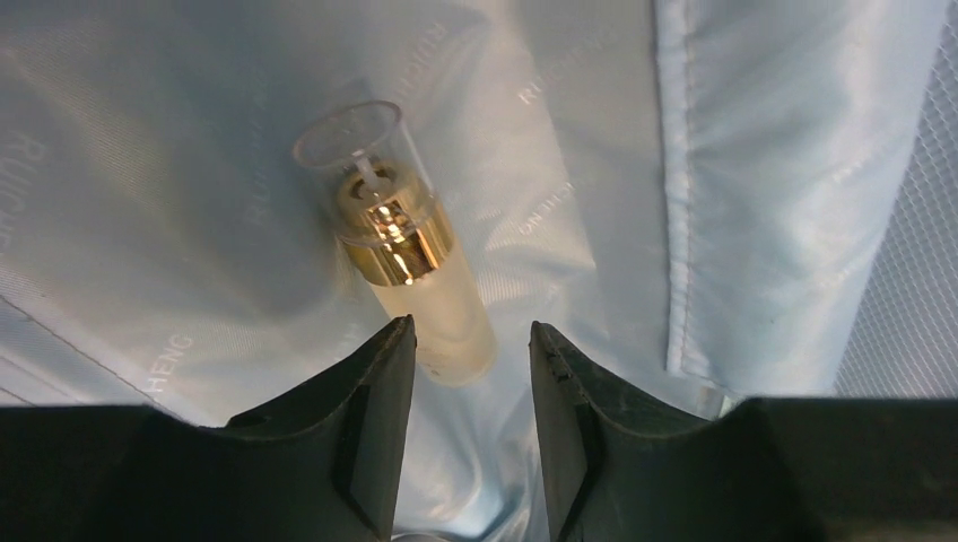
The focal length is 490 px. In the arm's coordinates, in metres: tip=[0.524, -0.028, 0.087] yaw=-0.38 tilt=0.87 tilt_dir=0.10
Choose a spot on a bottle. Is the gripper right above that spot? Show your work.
Bottle: pixel (384, 209)
Spot straight below the gripper: (421, 306)
Offset right in the picture ≈ -0.006 m
Offset up in the picture ≈ 0.034 m
Picture right, in the arm's axes = (cos(yaw), sin(yaw)) = (cos(-0.38), sin(-0.38)) = (0.929, -0.371)
Picture up, in the arm's axes = (-sin(yaw), cos(yaw)) = (0.371, 0.929)
Move = offset right · picture right + offset up · picture up = -0.006 · (0.929, -0.371) + 0.034 · (0.371, 0.929) = (0.007, 0.034) m
Goal = tip + move = (0.524, -0.028) + (0.007, 0.034) = (0.531, 0.006) m
Length of the move = √(0.007² + 0.034²) = 0.035 m
Lined up (within 0.02 m)? 0.035 ≥ 0.02, so no
